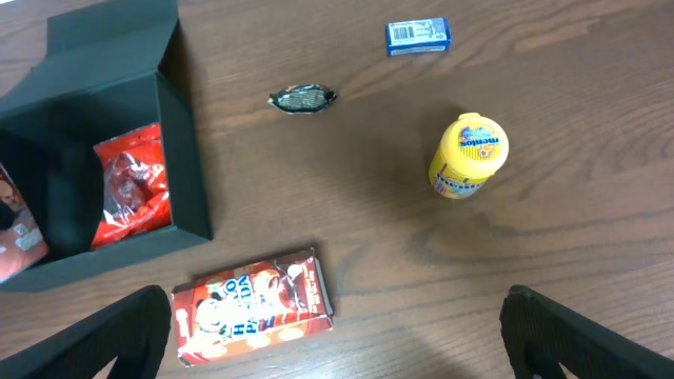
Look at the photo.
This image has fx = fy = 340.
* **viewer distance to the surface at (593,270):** 34 centimetres
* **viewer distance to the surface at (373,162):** 40 centimetres
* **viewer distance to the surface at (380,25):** 46 centimetres
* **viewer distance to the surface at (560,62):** 42 centimetres
